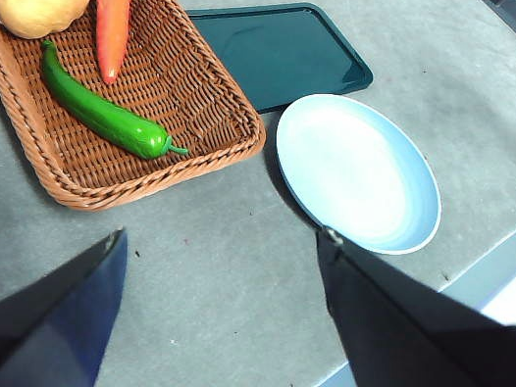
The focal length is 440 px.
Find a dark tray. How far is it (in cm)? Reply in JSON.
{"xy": [285, 53], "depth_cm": 57.7}
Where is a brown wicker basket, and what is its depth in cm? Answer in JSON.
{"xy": [174, 82], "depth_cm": 44.5}
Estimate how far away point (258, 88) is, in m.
0.52
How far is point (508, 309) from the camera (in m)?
0.47
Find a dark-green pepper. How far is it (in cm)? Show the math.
Location: (136, 134)
Edges: (42, 63), (162, 155)
Size in the image = √((162 - 42)² + (155 - 63)²) = 151 px
Physical size ≈ 13.7 cm
Depth = focal length × physical size / size in the image = 440 × 13.7 / 151 = 39.9 cm
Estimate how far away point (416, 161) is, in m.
0.52
